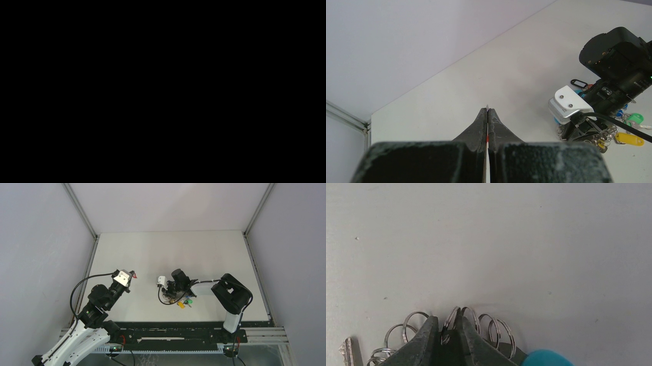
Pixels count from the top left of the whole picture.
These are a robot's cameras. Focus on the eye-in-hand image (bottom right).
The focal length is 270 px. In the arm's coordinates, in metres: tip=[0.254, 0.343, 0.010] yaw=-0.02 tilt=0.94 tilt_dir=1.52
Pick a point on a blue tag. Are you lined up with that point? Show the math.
Blue tag: pixel (550, 365)
Where the gripper would land if lowered straight down: (446, 321)
Gap right in the picture ≈ 0.056 m
Gap up in the picture ≈ -0.024 m
Picture right, in the arm's axes = (cos(yaw), sin(yaw)) = (cos(-0.02), sin(-0.02)) = (1.000, -0.020)
Picture up, in the arm's axes = (-sin(yaw), cos(yaw)) = (0.020, 1.000)
Move = gap right * picture right + gap up * picture up = 0.056 * (1.000, -0.020) + (-0.024) * (0.020, 1.000) = (0.056, -0.025) m
Goal = tip + move = (0.254, 0.343) + (0.056, -0.025) = (0.310, 0.318) m
Length of the move = sqrt(0.056^2 + (-0.025)^2) = 0.061 m
Lined up (within 0.02 m)? 0.061 >= 0.02, so no
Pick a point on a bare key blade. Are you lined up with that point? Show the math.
Bare key blade: pixel (349, 355)
Where the gripper would land if lowered straight down: (446, 321)
Gap right in the picture ≈ -0.054 m
Gap up in the picture ≈ -0.018 m
Picture right, in the arm's axes = (cos(yaw), sin(yaw)) = (cos(-0.02), sin(-0.02)) = (1.000, -0.020)
Picture up, in the arm's axes = (-sin(yaw), cos(yaw)) = (0.020, 1.000)
Move = gap right * picture right + gap up * picture up = -0.054 * (1.000, -0.020) + (-0.018) * (0.020, 1.000) = (-0.054, -0.017) m
Goal = tip + move = (0.254, 0.343) + (-0.054, -0.017) = (0.200, 0.326) m
Length of the move = sqrt((-0.054)^2 + (-0.017)^2) = 0.057 m
Lined up (within 0.02 m)? 0.057 >= 0.02, so no
